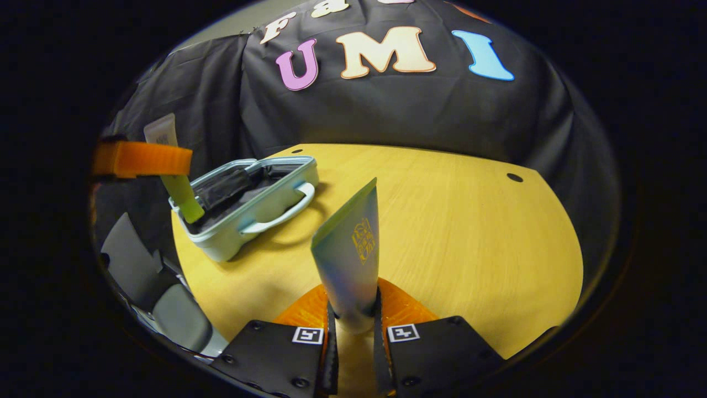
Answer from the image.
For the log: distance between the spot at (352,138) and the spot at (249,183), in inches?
They're about 19.0 inches apart.

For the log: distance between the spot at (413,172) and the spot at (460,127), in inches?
They're about 11.9 inches apart.

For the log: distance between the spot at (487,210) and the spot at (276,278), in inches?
They're about 16.1 inches apart.

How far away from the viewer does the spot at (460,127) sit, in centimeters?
49.1 centimeters or so.

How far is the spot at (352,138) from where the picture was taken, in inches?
28.5 inches or so.

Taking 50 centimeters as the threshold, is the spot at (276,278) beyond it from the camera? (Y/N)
N.

